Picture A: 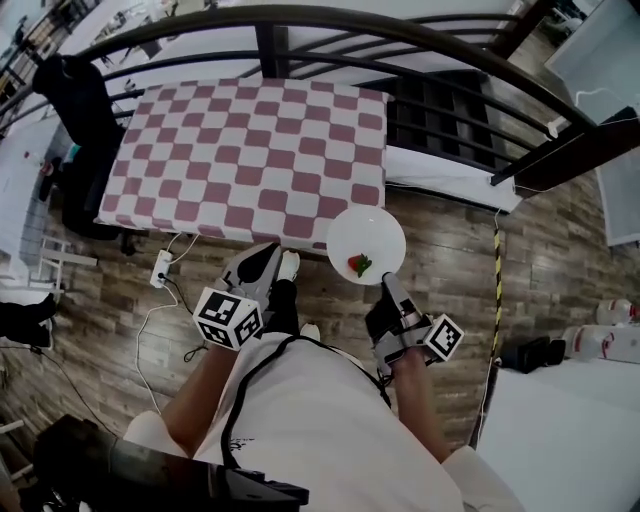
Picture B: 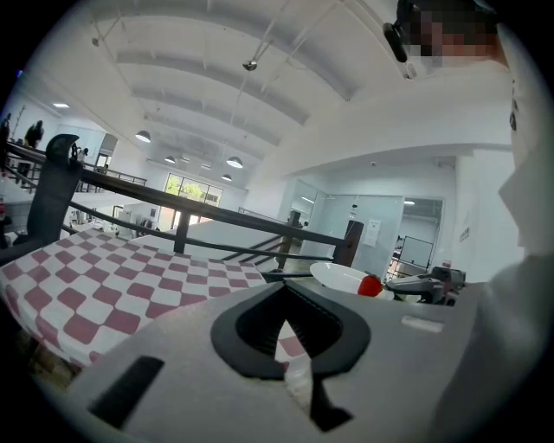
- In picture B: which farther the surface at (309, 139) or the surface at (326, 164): surface at (309, 139)
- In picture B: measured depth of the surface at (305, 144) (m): 2.9
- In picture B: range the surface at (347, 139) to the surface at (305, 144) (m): 1.3
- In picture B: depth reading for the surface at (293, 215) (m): 2.8
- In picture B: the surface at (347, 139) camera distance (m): 1.8
